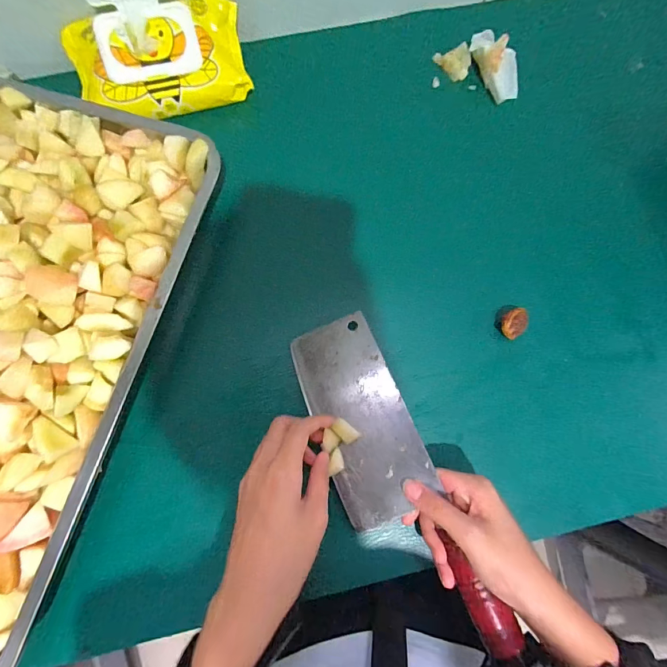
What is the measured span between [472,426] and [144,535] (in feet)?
1.10

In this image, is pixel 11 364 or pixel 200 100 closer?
pixel 11 364

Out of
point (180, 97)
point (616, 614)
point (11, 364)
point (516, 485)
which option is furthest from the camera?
point (616, 614)

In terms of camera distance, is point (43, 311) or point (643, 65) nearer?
point (43, 311)

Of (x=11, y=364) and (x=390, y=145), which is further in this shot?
(x=390, y=145)

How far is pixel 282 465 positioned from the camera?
9.97 inches

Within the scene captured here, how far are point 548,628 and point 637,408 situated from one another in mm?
222

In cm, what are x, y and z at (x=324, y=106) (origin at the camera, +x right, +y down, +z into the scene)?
(-1.1, -27.4, 44.1)

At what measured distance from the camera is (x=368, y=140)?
456 mm

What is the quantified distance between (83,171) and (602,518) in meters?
0.57

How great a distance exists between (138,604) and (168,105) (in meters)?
0.50

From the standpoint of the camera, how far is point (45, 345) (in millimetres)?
297

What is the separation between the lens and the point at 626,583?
905 millimetres

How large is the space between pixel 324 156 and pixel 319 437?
13.34 inches

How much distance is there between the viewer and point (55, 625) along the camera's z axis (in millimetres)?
305

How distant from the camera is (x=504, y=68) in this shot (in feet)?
1.32

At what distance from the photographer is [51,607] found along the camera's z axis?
310 mm

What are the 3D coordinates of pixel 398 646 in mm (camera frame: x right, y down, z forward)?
(59, 288, 336)

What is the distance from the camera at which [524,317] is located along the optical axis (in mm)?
351

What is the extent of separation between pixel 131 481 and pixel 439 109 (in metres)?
0.53

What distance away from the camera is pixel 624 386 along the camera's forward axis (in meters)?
0.36

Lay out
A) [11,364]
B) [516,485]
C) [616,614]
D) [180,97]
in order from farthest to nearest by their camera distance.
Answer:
[616,614] > [180,97] > [516,485] > [11,364]

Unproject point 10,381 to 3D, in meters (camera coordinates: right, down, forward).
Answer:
(-0.255, 0.038, 0.288)
